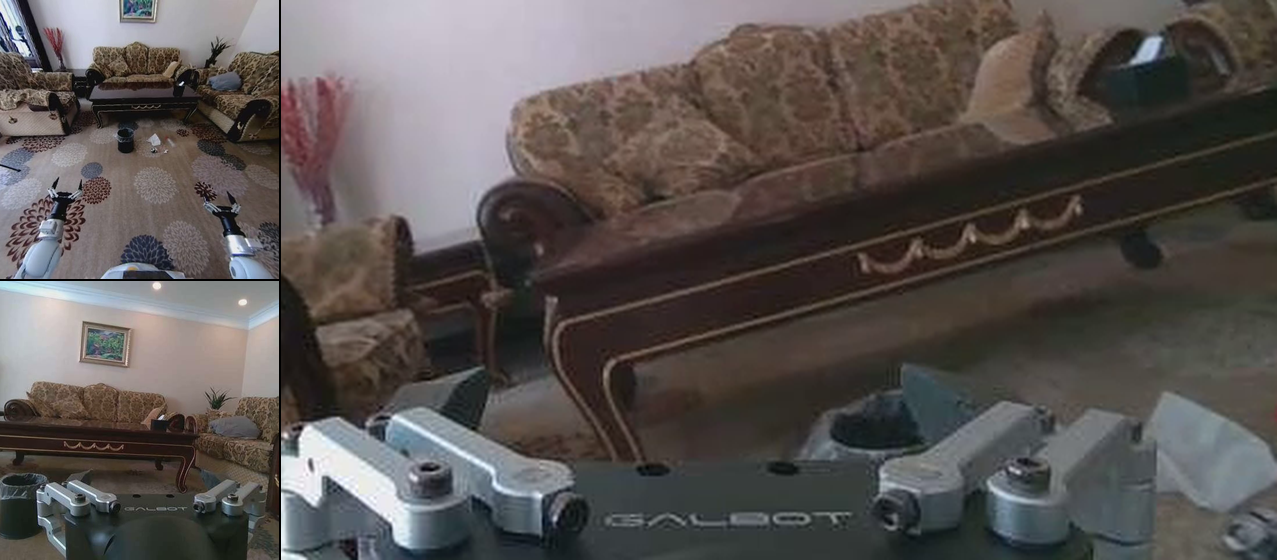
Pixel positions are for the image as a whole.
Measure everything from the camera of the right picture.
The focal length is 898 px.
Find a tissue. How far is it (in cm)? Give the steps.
Pixel: (1202, 445)
Opposite edges: (1191, 502), (1230, 420)
Apparent size = √((1230 - 1191)² + (502 - 420)²) = 91 px
Actual size ≈ 13.1 cm
Depth = focal length · actual size / apparent size = 898 · 13.1 / 91 = 129.3 cm
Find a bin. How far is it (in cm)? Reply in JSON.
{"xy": [874, 427], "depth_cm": 130.2}
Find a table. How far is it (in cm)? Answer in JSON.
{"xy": [944, 222], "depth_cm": 172.5}
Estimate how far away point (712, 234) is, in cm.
166.7
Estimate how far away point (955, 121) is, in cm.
339.4
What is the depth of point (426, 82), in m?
3.70
